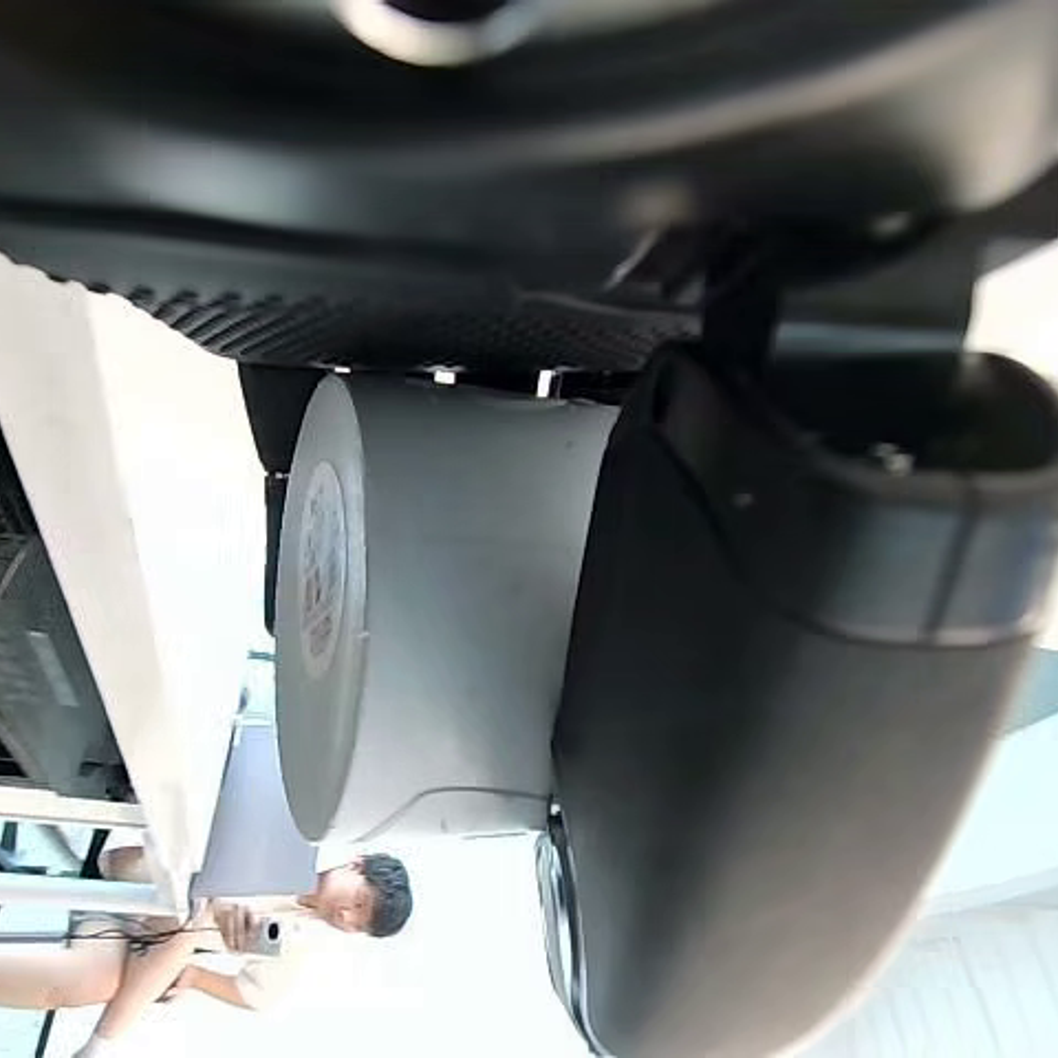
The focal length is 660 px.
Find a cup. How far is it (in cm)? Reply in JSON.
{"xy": [424, 642], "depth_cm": 7.1}
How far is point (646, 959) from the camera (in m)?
0.061
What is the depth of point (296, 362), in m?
0.096
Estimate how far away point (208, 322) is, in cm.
7.5
